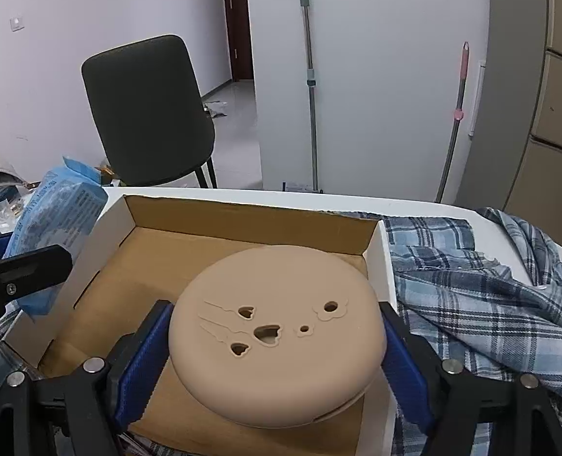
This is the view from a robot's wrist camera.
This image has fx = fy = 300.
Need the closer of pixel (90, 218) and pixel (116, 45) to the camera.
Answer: Pixel (90, 218) is nearer.
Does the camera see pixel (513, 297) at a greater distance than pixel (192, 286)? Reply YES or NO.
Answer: YES
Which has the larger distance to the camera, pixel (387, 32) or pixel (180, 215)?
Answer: Pixel (387, 32), by depth.
